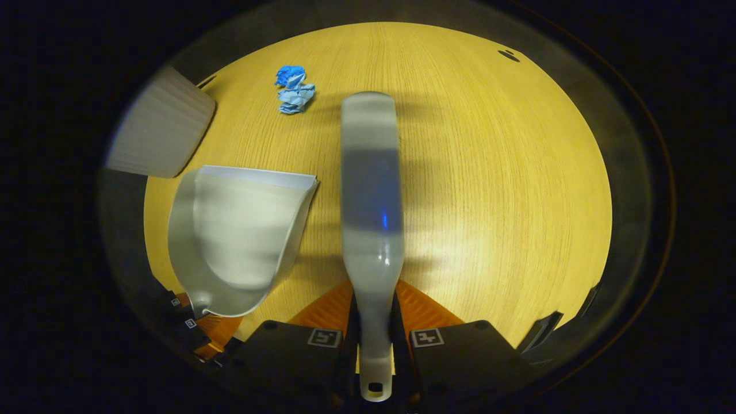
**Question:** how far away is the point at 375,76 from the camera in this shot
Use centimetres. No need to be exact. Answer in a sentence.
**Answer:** The distance from the camera to the point at 375,76 comes out to 16 cm.

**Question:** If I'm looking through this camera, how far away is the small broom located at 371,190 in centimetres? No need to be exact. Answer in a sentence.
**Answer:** The small broom located at 371,190 is at a depth of 10 cm.

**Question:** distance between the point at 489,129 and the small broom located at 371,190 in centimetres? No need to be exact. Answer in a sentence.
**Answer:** The real-world distance between the point at 489,129 and the small broom located at 371,190 is approximately 16 cm.

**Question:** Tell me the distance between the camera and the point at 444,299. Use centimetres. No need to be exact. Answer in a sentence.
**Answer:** The point at 444,299 appears at a camera distance of 15 cm.

